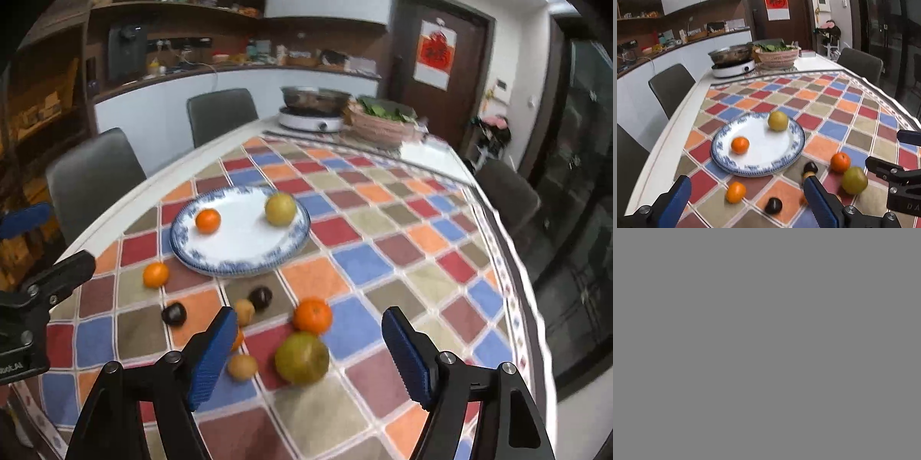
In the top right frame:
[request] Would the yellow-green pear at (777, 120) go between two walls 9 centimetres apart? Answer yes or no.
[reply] yes
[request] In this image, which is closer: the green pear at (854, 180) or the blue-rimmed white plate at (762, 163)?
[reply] green pear
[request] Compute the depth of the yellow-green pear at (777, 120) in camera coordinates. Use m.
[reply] 0.364
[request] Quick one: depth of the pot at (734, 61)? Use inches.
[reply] 30.6
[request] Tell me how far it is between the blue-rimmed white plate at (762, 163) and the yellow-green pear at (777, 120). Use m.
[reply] 0.109
